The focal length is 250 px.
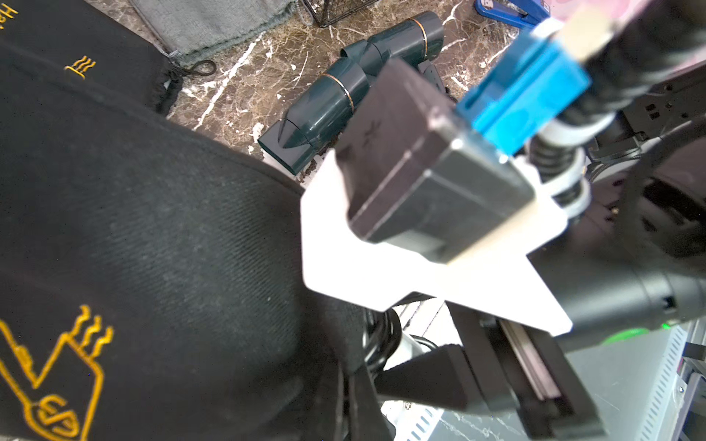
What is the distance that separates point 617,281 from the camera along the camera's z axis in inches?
3.36

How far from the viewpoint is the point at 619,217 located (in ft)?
0.290

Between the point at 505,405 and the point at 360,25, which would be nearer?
the point at 505,405

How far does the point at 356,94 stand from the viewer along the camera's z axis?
1.090ft

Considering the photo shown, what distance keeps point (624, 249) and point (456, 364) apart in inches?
2.73

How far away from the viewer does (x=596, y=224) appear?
0.092m

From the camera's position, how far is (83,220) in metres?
0.067

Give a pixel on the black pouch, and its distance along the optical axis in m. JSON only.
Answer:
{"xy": [152, 229], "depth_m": 0.071}

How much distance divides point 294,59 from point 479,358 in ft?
1.383

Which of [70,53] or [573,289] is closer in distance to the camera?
[573,289]

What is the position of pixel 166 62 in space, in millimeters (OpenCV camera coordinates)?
(-223, -185, 310)

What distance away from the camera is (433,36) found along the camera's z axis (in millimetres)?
370

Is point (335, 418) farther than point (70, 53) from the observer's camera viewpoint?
No

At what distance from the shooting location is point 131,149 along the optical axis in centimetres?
6.8

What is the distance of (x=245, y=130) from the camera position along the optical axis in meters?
0.347

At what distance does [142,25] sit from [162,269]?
0.430 m

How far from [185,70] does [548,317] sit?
438 millimetres

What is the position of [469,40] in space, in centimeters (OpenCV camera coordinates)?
(23.7, -31.9, 47.0)
